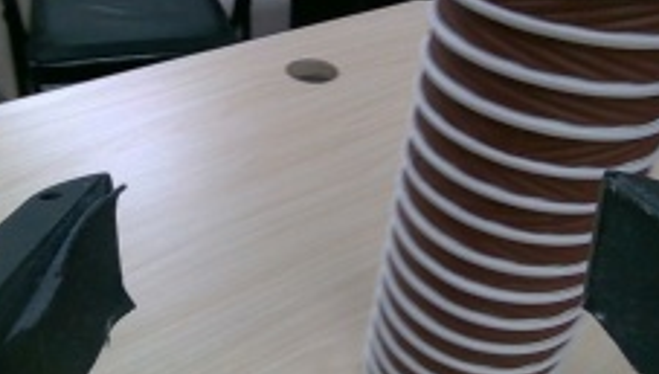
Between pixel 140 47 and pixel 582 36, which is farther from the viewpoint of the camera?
pixel 140 47

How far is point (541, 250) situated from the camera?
0.223 metres

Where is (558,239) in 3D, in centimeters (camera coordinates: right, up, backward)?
(7.7, -1.8, -21.9)

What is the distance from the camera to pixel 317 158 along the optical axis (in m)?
0.478

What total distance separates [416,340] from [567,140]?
11.3 cm

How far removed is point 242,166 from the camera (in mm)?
460

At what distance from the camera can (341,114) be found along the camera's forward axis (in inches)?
21.04

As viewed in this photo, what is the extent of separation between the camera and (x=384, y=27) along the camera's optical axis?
69.7 cm

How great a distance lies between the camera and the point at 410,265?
10.08 inches

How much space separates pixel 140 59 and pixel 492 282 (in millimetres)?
1018

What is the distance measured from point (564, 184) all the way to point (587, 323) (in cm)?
19.8

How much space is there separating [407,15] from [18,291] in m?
0.703

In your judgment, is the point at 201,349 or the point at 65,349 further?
the point at 201,349

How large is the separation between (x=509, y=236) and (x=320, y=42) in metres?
0.467

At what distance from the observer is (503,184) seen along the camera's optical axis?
0.211m

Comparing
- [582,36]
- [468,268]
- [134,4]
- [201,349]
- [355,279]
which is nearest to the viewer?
[582,36]

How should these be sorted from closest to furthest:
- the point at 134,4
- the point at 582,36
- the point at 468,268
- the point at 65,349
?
the point at 65,349 < the point at 582,36 < the point at 468,268 < the point at 134,4

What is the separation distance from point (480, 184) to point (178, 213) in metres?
0.249

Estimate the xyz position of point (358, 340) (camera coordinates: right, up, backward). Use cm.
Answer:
(1.5, -8.3, -34.5)

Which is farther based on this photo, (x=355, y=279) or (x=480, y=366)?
(x=355, y=279)

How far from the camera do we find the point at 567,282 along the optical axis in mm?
235

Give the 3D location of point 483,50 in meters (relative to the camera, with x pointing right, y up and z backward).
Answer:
(0.047, 0.042, -0.195)

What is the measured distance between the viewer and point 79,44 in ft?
3.625
